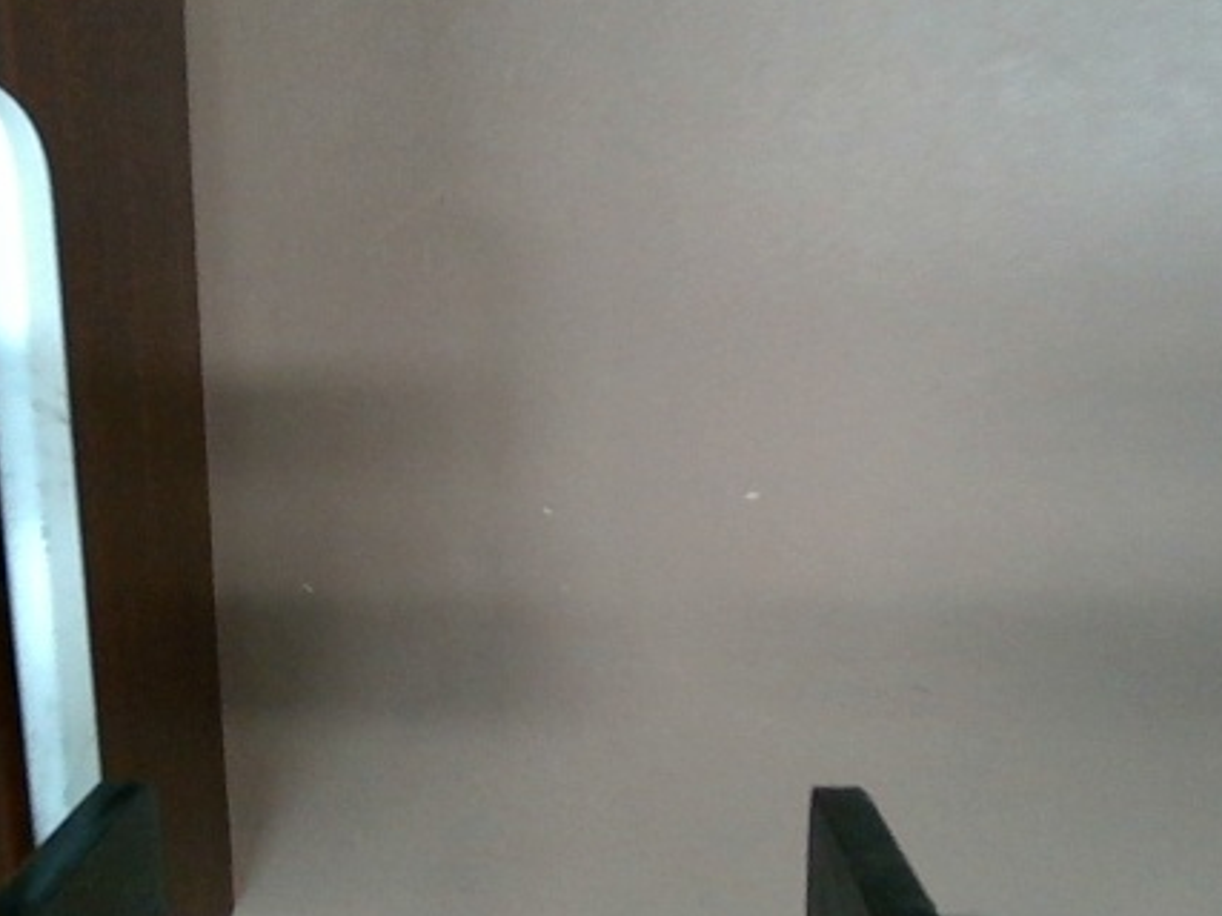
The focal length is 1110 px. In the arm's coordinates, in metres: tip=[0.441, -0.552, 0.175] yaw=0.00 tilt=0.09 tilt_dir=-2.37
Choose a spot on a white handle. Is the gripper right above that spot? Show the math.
White handle: at (7, 167)
Spot straight below the gripper: (559, 541)
Offset right in the image ≈ -0.077 m
Offset up in the image ≈ 0.103 m
Image right, in the arm's axes = (cos(yaw), sin(yaw)) = (cos(0.00), sin(0.00)) = (1.000, 0.000)
Image up, in the arm's axes = (-sin(yaw), cos(yaw)) = (0.000, 1.000)
Move = offset right · image right + offset up · image up = -0.077 · (1.000, 0.000) + 0.103 · (0.000, 1.000) = (-0.077, 0.103) m
New position = tip + move = (0.441, -0.552) + (-0.077, 0.103) = (0.364, -0.449) m
Distance to move = √((-0.077)² + 0.103²) = 0.129 m
Lined up (within 0.02 m)? 0.129 ≥ 0.02, so no
